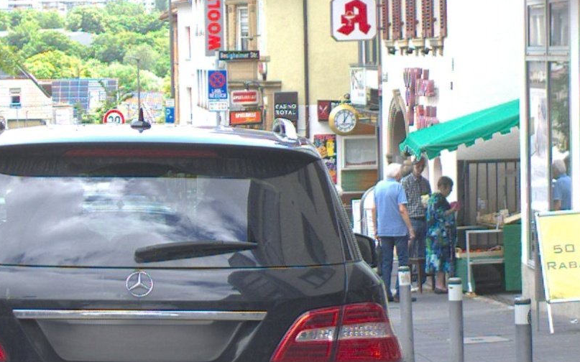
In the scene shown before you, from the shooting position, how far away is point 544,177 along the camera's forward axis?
92.1 ft

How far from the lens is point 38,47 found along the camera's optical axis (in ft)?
120

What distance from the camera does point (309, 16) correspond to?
69729 millimetres

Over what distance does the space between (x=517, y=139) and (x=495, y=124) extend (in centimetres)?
239

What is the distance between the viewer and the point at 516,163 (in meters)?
34.1

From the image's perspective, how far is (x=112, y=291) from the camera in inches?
316

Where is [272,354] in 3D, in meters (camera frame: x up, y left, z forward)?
(-0.56, 0.06, 8.01)

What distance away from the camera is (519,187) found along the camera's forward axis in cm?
3418

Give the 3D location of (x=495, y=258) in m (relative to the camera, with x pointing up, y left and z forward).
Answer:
(-1.01, -2.68, 32.29)

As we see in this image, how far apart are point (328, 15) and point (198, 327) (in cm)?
6199

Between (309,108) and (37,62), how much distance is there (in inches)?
1380

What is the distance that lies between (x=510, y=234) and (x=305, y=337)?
2637 cm

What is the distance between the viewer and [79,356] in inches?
316

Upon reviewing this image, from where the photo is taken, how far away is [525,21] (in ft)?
112

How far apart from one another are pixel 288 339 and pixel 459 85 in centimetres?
2805

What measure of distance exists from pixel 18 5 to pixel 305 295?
100ft

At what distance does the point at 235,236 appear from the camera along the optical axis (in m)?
8.17

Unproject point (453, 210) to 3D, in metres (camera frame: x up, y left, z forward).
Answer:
(-0.38, -2.16, 32.85)
